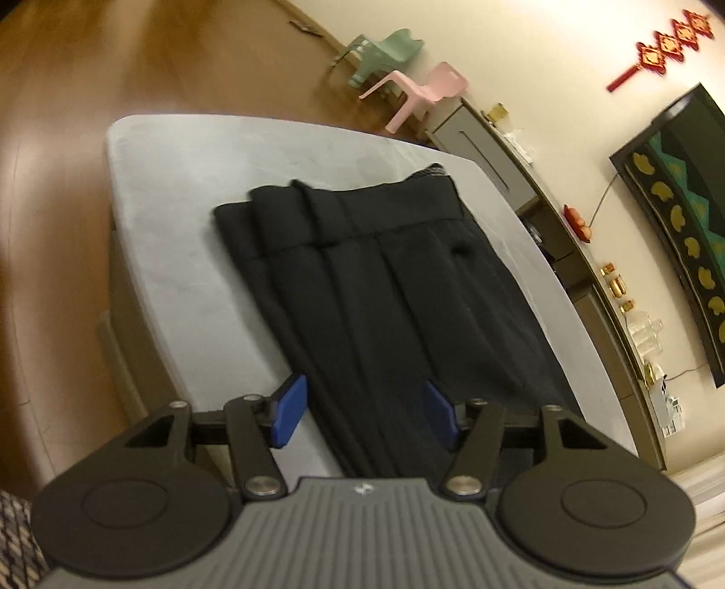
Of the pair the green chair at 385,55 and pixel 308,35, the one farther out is pixel 308,35.
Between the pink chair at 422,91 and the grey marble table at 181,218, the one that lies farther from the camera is the pink chair.
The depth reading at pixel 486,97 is 1.8 metres.
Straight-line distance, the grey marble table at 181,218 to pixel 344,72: 2.5 metres.
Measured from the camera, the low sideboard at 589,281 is 1.5 metres away.
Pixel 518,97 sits 1.6 metres from the camera.
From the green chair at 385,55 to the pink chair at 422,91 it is 0.4 metres.
